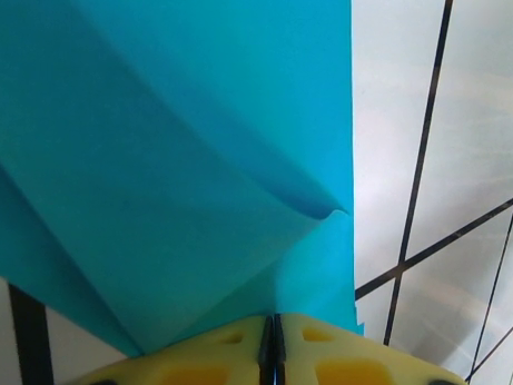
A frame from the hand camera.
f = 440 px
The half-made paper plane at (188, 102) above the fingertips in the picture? Yes
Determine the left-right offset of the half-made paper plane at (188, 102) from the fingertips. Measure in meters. Left: 0.013 meters
